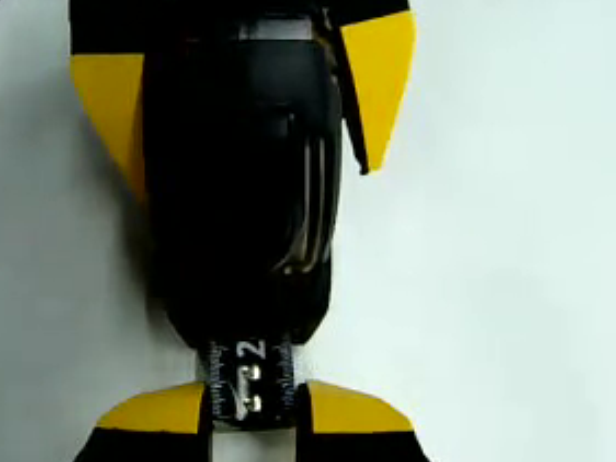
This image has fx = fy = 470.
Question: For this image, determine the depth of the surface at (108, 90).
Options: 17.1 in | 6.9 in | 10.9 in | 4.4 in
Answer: 4.4 in

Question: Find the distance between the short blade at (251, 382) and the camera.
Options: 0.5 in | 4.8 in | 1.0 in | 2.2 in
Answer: 4.8 in

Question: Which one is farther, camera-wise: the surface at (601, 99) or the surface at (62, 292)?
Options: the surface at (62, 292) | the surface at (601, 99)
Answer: the surface at (601, 99)

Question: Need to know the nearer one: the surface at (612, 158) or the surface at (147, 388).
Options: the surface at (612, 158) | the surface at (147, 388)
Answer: the surface at (147, 388)

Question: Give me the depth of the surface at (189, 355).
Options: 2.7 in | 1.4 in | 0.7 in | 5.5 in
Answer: 5.5 in

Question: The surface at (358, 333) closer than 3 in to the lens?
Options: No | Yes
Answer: No

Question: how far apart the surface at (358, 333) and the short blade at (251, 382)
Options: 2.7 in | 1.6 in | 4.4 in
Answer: 1.6 in

